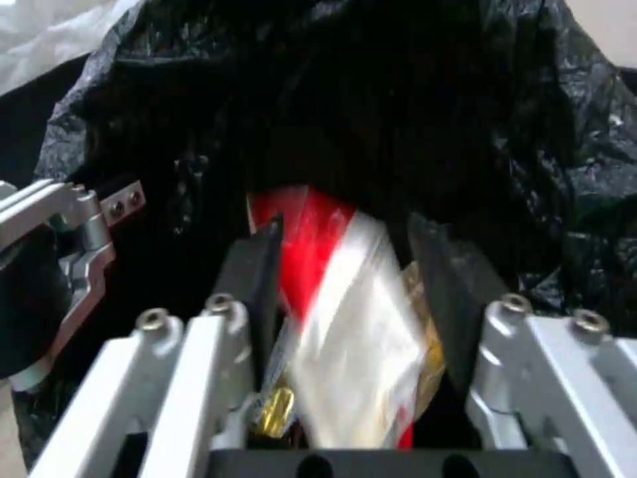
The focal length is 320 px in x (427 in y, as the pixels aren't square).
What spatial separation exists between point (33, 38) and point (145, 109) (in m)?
0.438

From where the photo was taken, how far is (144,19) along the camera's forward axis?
15.3 centimetres

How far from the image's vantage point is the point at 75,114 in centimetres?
15.1

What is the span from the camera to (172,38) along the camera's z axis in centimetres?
15.9

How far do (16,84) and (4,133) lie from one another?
61 millimetres

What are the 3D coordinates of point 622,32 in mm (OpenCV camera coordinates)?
(671, -341, 710)

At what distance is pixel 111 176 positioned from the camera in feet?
0.531

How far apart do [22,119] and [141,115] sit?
0.475 metres

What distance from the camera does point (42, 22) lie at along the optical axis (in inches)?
17.38

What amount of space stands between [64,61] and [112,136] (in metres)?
0.458

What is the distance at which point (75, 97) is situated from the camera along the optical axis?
149 millimetres

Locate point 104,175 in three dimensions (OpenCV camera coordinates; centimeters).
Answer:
(-10.8, -2.4, 16.0)

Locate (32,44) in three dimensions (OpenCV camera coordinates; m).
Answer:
(-0.394, -0.201, 0.442)

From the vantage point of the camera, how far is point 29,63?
1.472 ft

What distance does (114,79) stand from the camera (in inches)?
5.93

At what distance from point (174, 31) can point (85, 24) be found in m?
0.455

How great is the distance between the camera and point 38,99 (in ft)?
1.577
